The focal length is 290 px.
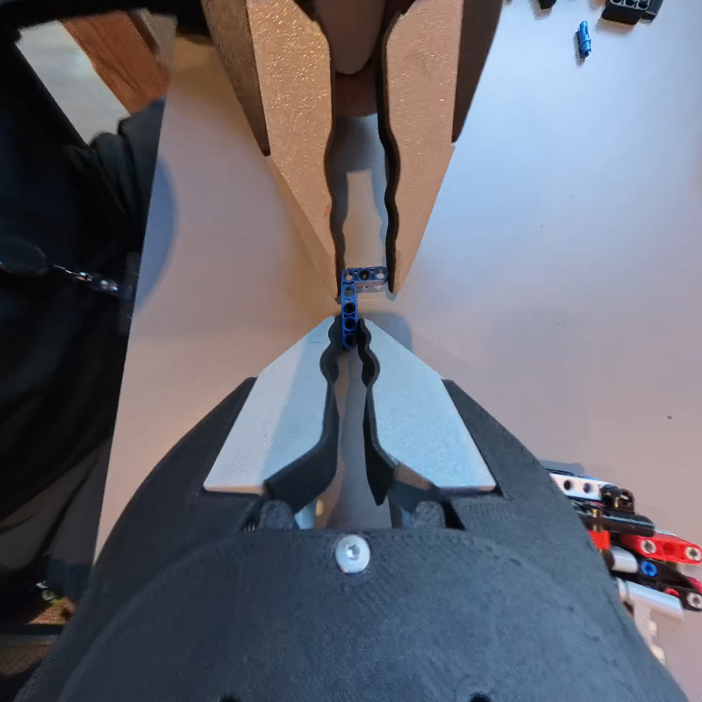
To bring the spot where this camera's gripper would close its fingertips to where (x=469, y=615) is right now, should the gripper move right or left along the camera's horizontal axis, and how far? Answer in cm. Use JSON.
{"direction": "right", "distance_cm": 1.8}

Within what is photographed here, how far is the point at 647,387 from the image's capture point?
152mm

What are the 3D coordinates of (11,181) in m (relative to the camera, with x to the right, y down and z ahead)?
(-0.217, -0.109, 0.189)

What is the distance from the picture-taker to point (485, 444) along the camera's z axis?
7.4 centimetres

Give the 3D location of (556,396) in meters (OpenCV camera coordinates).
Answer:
(0.107, 0.024, 0.154)

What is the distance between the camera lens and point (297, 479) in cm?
6.7

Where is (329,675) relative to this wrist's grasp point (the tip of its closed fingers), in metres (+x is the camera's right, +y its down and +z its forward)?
(-0.002, 0.056, -0.115)

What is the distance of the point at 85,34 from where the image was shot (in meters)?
0.656

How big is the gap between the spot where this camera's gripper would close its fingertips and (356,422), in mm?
53

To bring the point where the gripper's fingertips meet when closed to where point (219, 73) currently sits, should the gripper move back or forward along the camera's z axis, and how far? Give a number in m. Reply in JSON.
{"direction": "forward", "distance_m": 0.056}

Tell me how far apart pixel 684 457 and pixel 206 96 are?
1.164ft

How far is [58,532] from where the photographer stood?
24.6 centimetres

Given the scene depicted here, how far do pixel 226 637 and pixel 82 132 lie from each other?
164.9 centimetres

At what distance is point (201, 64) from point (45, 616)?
0.473m

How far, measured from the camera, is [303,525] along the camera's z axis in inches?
5.72

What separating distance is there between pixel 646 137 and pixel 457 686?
0.914ft

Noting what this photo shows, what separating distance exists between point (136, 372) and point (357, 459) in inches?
5.32

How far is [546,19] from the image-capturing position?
7.91 inches

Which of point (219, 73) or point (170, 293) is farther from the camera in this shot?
point (219, 73)

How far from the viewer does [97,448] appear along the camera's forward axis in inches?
10.37

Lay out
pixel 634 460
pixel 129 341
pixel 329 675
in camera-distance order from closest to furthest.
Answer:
pixel 329 675 < pixel 634 460 < pixel 129 341

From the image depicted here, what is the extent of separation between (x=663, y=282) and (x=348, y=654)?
22.5 centimetres

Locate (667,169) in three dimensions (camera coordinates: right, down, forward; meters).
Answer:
(0.188, -0.108, 0.175)

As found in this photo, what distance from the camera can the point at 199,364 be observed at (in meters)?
0.169

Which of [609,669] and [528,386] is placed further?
[528,386]

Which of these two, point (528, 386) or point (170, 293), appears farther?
point (170, 293)

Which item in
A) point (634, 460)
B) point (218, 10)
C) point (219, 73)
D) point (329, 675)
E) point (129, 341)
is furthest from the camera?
point (219, 73)
